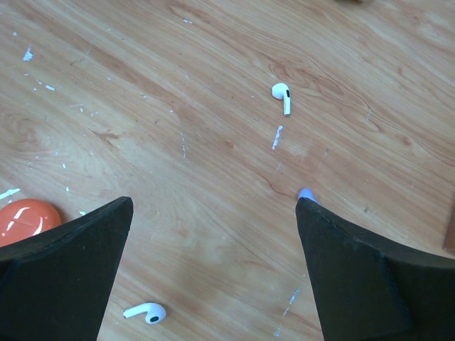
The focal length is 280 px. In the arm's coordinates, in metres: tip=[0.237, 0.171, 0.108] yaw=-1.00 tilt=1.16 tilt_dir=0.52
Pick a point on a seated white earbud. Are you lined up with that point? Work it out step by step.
Seated white earbud: at (155, 312)
Where the gripper would land if it went straight down: (206, 222)
Gap right in the image ≈ -0.038 m
Gap up in the image ≈ -0.070 m
Image right, in the arm's axes = (cos(yaw), sin(yaw)) = (cos(-1.00), sin(-1.00)) = (0.540, -0.841)
Image up, in the arm's axes = (-sin(yaw), cos(yaw)) = (0.841, 0.540)
Move = gap right × image right + gap up × image up = -0.038 × (0.540, -0.841) + (-0.070) × (0.841, 0.540) = (-0.079, -0.006) m
Goal = tip + move = (0.237, 0.171) + (-0.079, -0.006) = (0.158, 0.165) m
Distance to move = √((-0.079)² + (-0.006)²) = 0.079 m
Lined up (within 0.02 m)? 0.079 ≥ 0.02, so no
